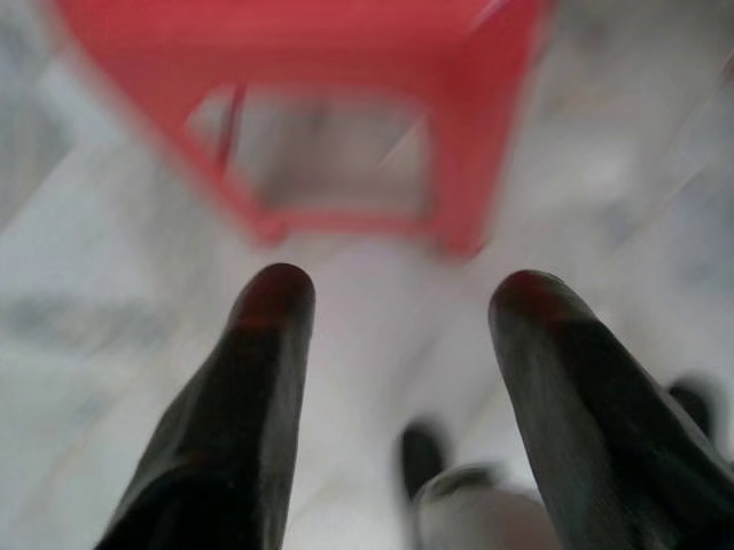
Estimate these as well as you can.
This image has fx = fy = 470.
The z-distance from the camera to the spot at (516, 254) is 65 cm.
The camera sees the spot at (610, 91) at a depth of 75 cm.
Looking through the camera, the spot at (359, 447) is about 63 cm away.
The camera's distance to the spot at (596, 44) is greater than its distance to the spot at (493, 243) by 15 cm.
